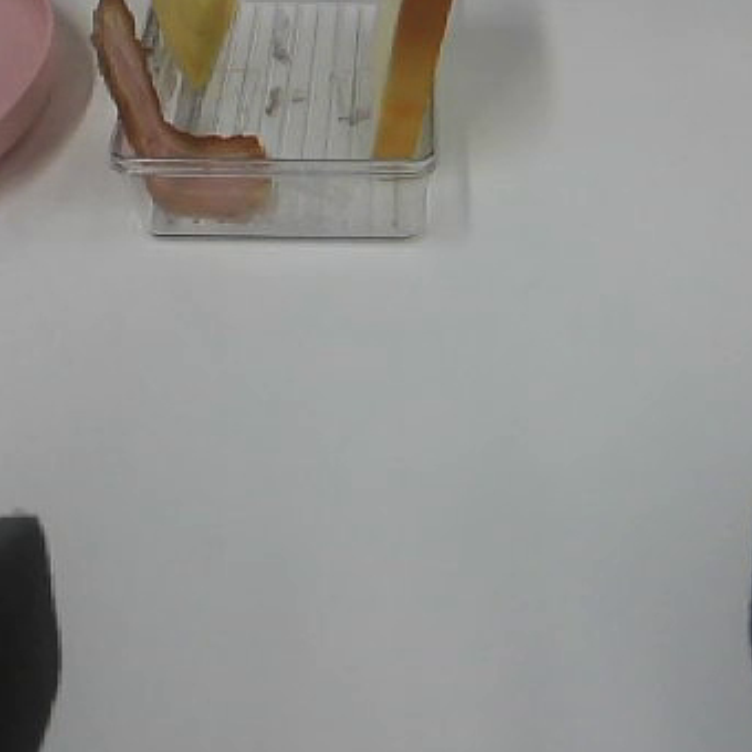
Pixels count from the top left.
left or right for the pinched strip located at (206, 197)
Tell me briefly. My answer: left.
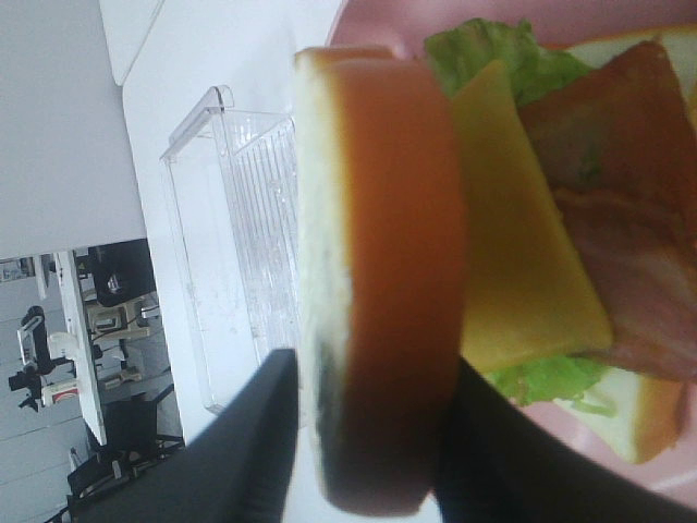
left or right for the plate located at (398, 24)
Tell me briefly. My answer: right.
